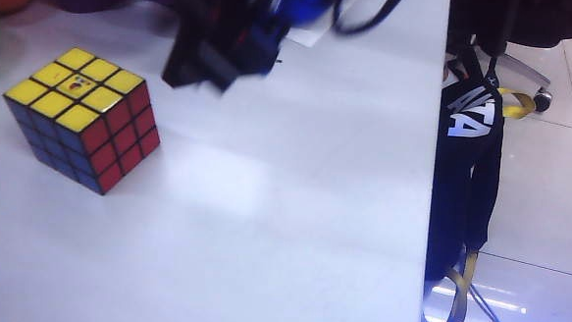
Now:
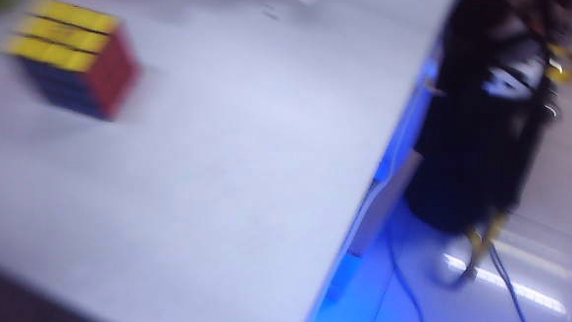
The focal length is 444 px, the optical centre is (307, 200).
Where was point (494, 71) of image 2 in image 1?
[452, 115]
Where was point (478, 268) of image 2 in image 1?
[463, 311]
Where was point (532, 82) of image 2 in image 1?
[489, 121]
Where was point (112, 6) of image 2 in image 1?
hidden
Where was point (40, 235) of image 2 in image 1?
out of view
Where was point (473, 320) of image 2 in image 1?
out of view
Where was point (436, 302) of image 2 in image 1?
out of view
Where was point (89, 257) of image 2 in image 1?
out of view
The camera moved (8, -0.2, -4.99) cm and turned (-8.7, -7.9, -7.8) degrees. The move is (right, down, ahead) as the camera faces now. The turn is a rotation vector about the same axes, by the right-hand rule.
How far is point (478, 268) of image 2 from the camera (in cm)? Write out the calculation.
Same point in image 1: (463, 311)
Lens distortion: small
Without the rotation = (463, 311) rotated by (8.7, 7.9, 7.8) degrees = (517, 271)
Disparity in x = 517 − 478 = 39 px
Pixels from centre = 517 − 307 = 210 px
Depth = (focal length × move right − pixels from centre × move ahead) ÷ disparity = (444 × 8 − 210 × (-4.99)) ÷ 39 = (3552 − (-1047.9)) ÷ 39 = 4599.9 ÷ 39 = 117.9 cm
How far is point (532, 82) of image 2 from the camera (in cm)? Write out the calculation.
Same point in image 1: (489, 121)
Lens distortion: small
Without the rotation = (489, 121) rotated by (8.7, 7.9, 7.8) degrees = (589, 74)
Disparity in x = 589 − 532 = 57 px
Pixels from centre = 589 − 307 = 282 px
Depth = (focal length × move right − pixels from centre × move ahead) ÷ disparity = (444 × 8 − 282 × (-4.99)) ÷ 57 = (3552 − (-1407.18)) ÷ 57 = 4959.18 ÷ 57 = 87.0 cm
